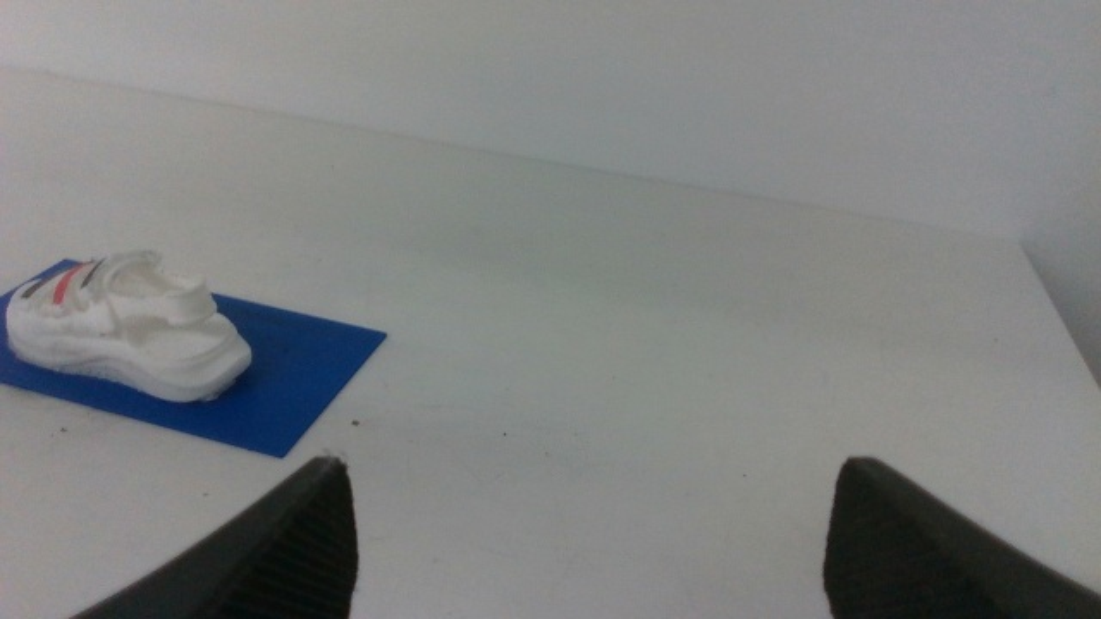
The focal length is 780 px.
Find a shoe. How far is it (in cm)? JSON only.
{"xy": [119, 327], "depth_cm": 34.0}
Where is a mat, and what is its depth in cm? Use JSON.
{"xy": [303, 372], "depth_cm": 37.7}
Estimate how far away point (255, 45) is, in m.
0.64
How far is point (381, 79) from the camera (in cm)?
63.2
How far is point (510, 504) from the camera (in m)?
0.32
